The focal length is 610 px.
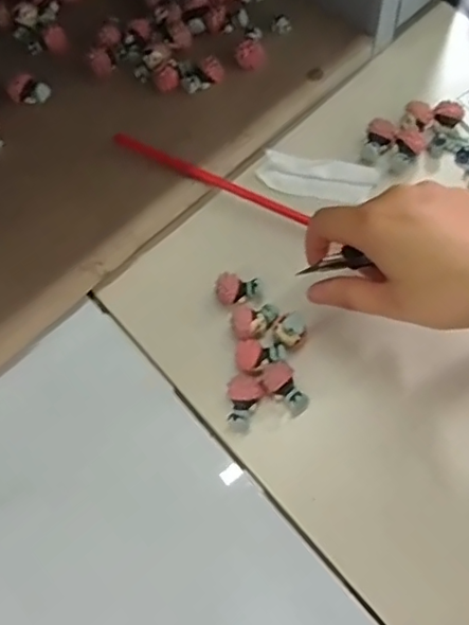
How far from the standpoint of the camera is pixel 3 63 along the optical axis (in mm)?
438

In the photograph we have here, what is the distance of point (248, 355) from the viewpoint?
35.7cm

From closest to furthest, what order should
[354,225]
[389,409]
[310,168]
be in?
1. [354,225]
2. [389,409]
3. [310,168]

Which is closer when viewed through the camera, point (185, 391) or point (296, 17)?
point (185, 391)

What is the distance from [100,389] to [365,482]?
0.163 m

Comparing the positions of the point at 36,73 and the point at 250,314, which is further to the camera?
the point at 36,73

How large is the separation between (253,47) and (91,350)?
0.233 m

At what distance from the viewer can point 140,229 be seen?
394 millimetres

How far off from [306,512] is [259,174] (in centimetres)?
21.6

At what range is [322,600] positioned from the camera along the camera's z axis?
1.056 ft

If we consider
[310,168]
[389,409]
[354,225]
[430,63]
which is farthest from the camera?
[430,63]

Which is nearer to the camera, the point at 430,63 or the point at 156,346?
the point at 156,346

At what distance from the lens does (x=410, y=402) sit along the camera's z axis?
1.177ft

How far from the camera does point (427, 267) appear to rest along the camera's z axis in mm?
282

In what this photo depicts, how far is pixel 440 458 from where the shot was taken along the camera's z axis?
1.130ft

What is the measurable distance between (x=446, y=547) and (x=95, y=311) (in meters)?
0.242

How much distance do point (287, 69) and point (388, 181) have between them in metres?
0.107

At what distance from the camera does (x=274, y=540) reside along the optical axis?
334 mm

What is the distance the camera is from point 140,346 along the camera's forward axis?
378 mm

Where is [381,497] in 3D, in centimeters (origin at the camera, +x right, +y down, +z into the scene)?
(8.0, 10.1, 33.8)

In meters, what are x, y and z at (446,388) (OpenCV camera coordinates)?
(0.123, 0.044, 0.357)

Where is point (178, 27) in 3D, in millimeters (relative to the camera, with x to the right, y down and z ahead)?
(-40, -203, 427)

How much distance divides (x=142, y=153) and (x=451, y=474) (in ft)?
0.892
